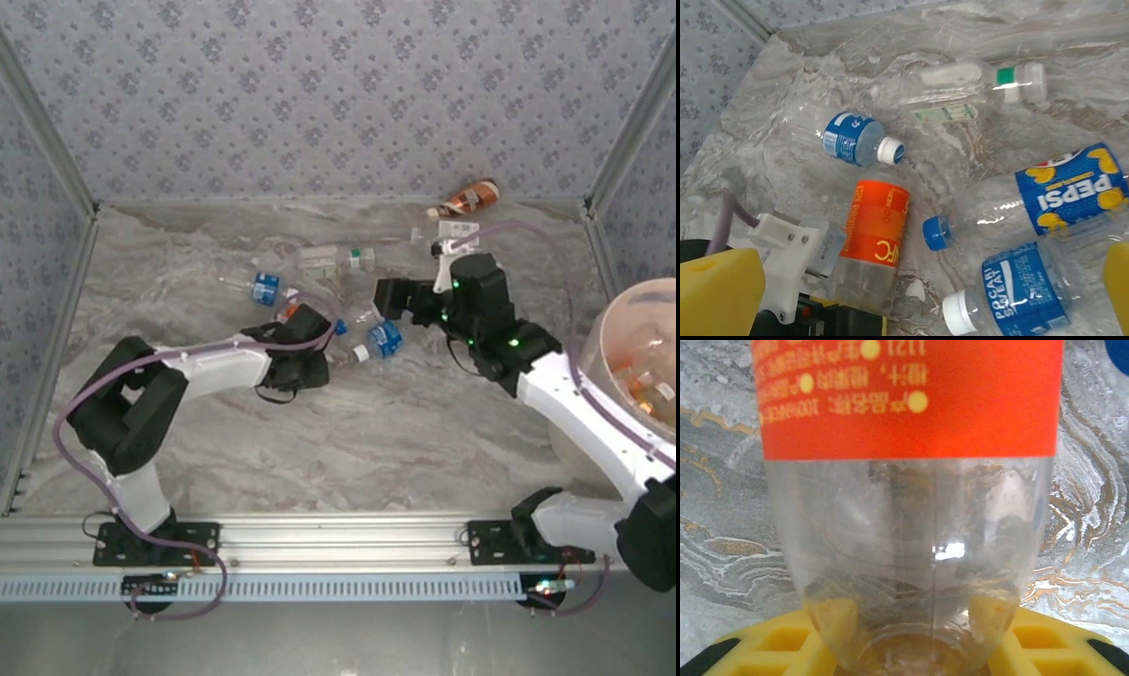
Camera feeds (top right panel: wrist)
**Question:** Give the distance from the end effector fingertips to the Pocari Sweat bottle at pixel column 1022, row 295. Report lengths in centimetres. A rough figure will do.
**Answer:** That's about 18 centimetres.

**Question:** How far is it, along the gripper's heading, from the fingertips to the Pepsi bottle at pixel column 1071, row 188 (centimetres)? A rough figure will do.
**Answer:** About 15 centimetres, forward only.

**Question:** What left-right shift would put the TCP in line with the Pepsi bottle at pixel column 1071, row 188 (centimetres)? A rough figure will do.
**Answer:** My estimate is 11 centimetres right.

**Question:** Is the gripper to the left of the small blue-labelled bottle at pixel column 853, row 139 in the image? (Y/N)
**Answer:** N.

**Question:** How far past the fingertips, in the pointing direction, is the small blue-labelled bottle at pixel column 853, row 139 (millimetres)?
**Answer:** It's 290 millimetres.

